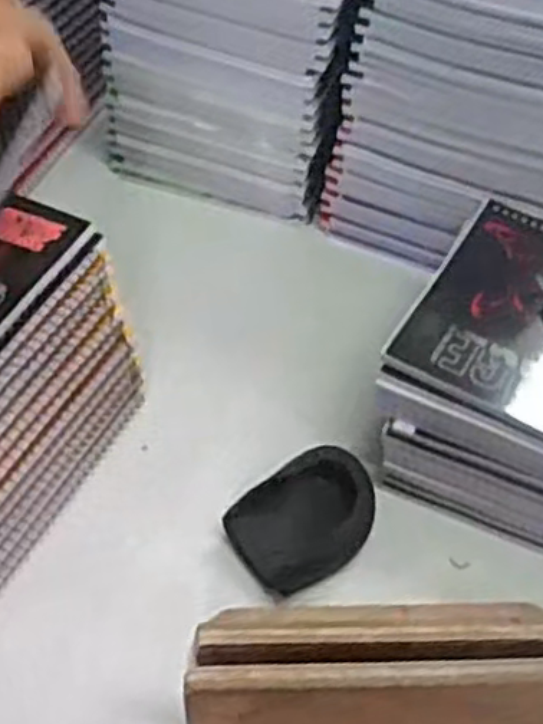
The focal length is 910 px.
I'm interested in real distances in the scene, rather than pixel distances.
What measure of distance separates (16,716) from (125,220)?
0.357 m

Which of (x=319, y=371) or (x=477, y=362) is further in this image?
(x=319, y=371)

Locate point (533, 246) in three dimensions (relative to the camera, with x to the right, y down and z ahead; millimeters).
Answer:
(162, -71, 558)

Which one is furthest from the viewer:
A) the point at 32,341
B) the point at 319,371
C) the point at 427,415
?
the point at 319,371

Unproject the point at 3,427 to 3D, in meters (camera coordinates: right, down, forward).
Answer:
(-0.133, 0.033, 0.455)

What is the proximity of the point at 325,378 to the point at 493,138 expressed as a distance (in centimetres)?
18.3

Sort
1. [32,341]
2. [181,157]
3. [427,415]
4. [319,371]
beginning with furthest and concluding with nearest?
[181,157] > [319,371] > [427,415] > [32,341]

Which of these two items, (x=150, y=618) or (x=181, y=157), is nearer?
(x=150, y=618)

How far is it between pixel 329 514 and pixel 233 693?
0.163 m

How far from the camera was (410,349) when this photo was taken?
50.2 centimetres

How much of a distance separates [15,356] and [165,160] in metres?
0.278

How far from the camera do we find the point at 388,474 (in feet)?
1.737

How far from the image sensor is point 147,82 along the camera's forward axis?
628 millimetres

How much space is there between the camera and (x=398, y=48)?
21.53 inches

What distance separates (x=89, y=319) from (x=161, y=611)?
164mm

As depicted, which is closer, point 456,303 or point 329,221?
point 456,303

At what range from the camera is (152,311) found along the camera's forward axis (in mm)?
626

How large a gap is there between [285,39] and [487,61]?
12.5 cm

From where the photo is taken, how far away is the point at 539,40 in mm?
511

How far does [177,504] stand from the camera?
53.3 cm

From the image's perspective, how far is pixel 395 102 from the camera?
1.884 feet

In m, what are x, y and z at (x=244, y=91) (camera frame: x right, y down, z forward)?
(-0.017, -0.178, 0.606)

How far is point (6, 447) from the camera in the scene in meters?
0.460
